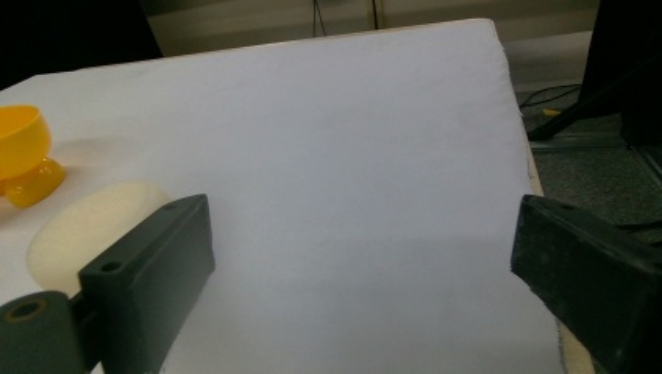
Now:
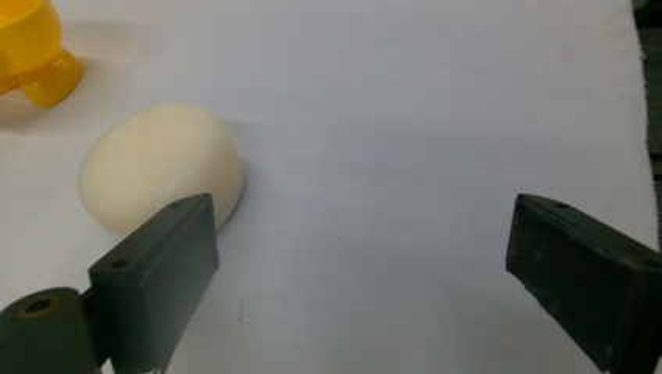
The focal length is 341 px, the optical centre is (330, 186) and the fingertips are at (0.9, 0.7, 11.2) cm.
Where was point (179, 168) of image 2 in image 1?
[121, 225]
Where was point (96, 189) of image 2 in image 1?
[43, 252]
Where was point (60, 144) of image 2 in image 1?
[28, 236]
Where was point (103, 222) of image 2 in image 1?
[45, 280]
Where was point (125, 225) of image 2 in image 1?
[66, 278]
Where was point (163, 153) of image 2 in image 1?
[109, 216]
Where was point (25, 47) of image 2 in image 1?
[14, 156]
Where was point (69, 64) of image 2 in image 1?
[53, 171]
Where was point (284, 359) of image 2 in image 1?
out of view
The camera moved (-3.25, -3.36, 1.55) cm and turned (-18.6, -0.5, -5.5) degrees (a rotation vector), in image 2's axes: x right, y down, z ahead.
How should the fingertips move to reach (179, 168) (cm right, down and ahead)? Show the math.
Same point in image 1: (121, 225)
Lens distortion: small
Without the rotation = (121, 225) rotated by (18.6, 0.5, 5.5) degrees = (122, 92)
Disparity in y = 92 - 168 = -76 px
Pixels from centre = 92 - 186 = -94 px
Depth = (focal length · move down - pixels from centre · move ahead) / disparity = (341 · (-3.36) - (-94) · 1.55) / (-76) = (-1145.76 - (-145.7)) / (-76) = -1000.06 / (-76) = 13.2 cm
Right of the camera = (x - centre x) · depth / focal length = (179 - 330) · 13.2 / 341 = -5.8 cm
Down from the camera = (y - centre y) · depth / focal length = (168 - 186) · 13.2 / 341 = -0.7 cm
Offset = (right, down, depth) - fingertips = (-5.8, -0.7, 13.2) - (0.9, 0.7, 11.2) = (-6.7, -1.4, 2.0) cm
Between the fingers? no
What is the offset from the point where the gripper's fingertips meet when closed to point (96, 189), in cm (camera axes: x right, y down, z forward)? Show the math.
Same point in image 1: (43, 252)
Lens distortion: small
Without the rotation = (43, 252) rotated by (18.6, 0.5, 5.5) degrees = (47, 113)
Disparity in y = 113 - 189 = -76 px
Pixels from centre = 113 - 186 = -73 px
Depth = (focal length · move down - pixels from centre · move ahead) / disparity = (341 · (-3.36) - (-73) · 1.55) / (-76) = (-1145.76 - (-113.15)) / (-76) = -1032.61 / (-76) = 13.6 cm
Right of the camera = (x - centre x) · depth / focal length = (96 - 330) · 13.6 / 341 = -9.3 cm
Down from the camera = (y - centre y) · depth / focal length = (189 - 186) · 13.6 / 341 = 0.1 cm
Offset = (right, down, depth) - fingertips = (-9.3, 0.1, 13.6) - (0.9, 0.7, 11.2) = (-10.2, -0.6, 2.4) cm
Between the fingers? no
